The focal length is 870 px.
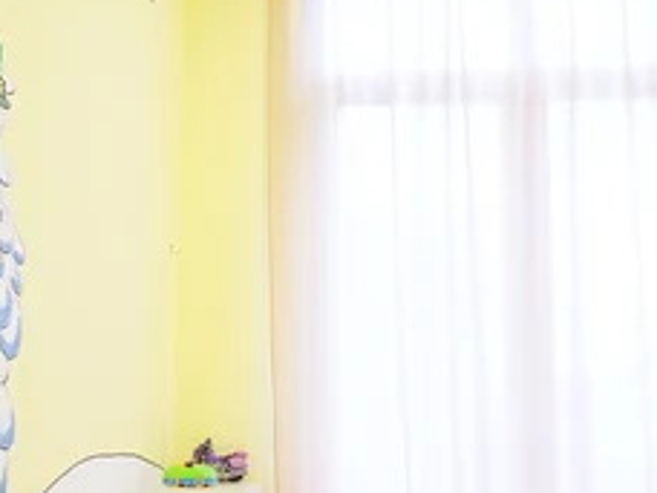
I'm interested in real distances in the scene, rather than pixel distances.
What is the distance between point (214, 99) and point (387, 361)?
1.30 meters

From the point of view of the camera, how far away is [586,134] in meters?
3.45

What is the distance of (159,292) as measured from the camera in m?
3.30

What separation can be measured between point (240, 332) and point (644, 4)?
204 centimetres

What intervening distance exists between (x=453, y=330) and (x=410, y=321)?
0.55 ft

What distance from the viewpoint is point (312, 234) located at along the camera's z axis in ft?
11.3

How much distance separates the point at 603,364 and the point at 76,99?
209 cm

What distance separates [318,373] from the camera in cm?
333

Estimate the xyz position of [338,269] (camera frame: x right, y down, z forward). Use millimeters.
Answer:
(37, 98, 3422)

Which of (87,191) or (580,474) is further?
(580,474)

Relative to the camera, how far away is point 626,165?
3.40m

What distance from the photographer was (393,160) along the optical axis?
347 cm

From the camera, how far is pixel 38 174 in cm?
228

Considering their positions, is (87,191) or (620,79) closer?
(87,191)

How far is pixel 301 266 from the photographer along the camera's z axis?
11.2 ft

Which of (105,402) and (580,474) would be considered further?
(580,474)

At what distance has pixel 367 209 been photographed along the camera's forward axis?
11.4 feet

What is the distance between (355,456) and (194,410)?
672 mm

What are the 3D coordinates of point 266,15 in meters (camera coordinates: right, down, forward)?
(-0.26, -0.94, 3.73)

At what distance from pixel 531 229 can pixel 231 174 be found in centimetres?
122

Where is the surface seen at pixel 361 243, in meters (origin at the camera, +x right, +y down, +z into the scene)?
(0.13, 0.00, 3.44)
